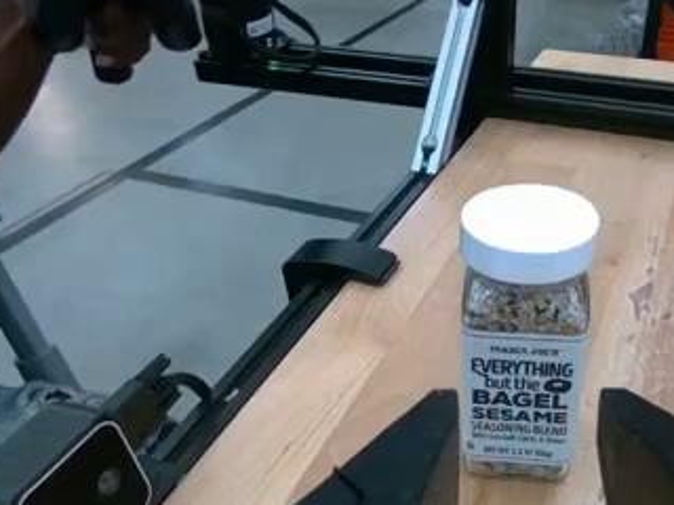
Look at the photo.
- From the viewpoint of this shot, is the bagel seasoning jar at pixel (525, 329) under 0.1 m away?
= No.
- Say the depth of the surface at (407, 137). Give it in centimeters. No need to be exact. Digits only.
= 250
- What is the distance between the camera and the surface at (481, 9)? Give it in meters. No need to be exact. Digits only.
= 0.51
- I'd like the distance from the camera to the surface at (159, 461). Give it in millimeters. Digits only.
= 287
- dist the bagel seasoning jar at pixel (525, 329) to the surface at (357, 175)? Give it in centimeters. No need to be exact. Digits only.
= 208
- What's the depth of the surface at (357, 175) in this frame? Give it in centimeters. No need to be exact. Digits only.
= 228
